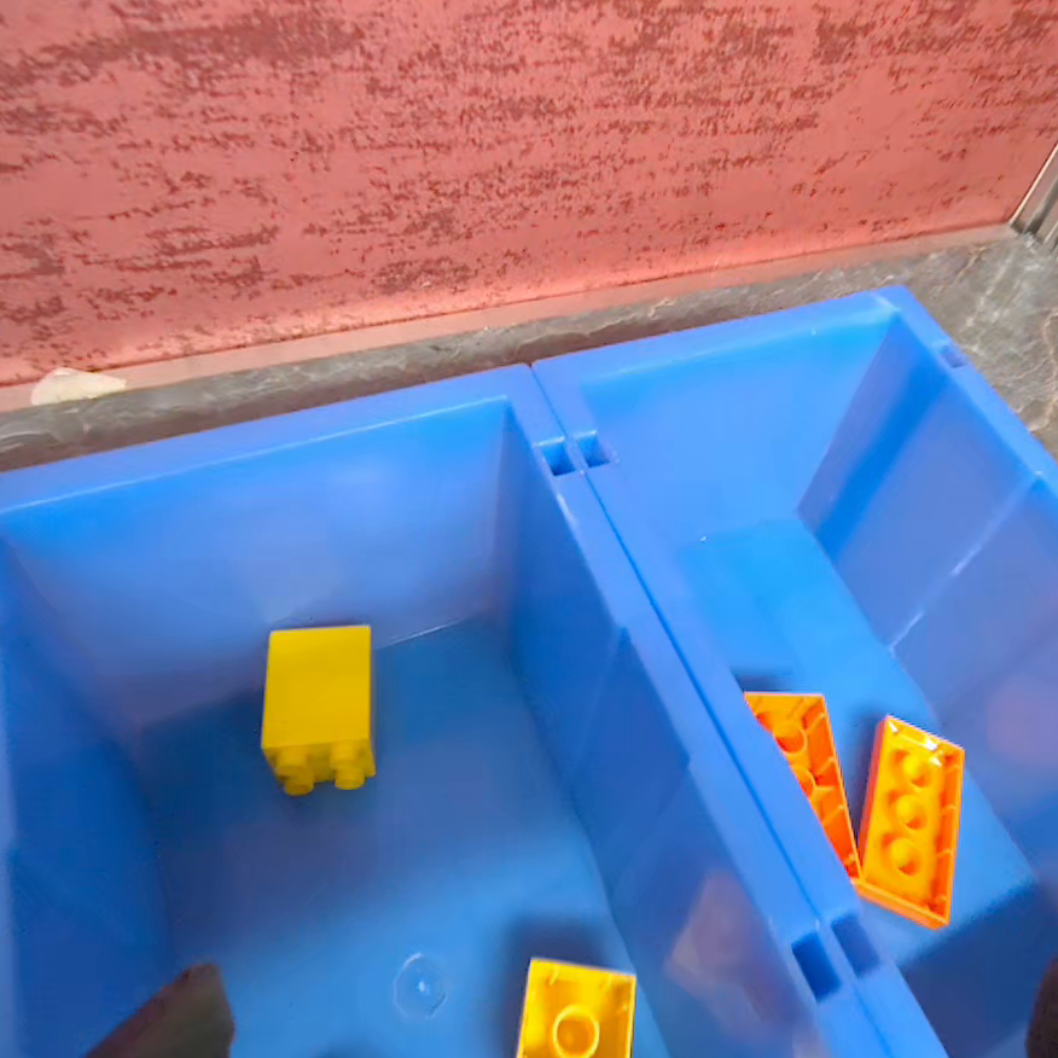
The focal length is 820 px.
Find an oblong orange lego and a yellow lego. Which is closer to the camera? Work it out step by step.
Oblong orange lego: at (916, 762), depth ~ 31.0 cm
Yellow lego: at (319, 661), depth ~ 26.8 cm
Compare the depths: 26.8 < 31.0
Closer: yellow lego
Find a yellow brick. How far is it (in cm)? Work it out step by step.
Position in the image: (577, 1028)
Endpoints: (520, 1029), (632, 1043)
Size in the image = sqrt((632 - 520)**2 + (1043 - 1029)**2) = 113 px
Real size ~ 3.2 cm
Distance = focal length * real size / size in the image = 820 * 3.2 / 113 = 23.2 cm
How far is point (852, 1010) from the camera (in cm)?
16.4
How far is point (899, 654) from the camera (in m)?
0.344
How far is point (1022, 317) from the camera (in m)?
0.509
